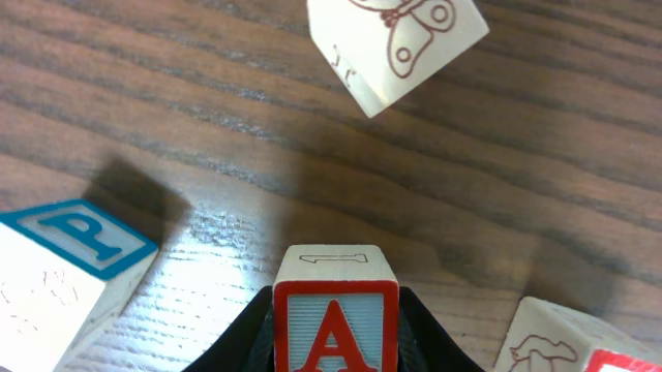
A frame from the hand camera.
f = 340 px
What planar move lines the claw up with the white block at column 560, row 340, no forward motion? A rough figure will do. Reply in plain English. 6 cm right and 1 cm down to line up with the white block at column 560, row 340.
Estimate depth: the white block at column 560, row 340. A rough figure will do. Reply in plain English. It's about 9 cm away.
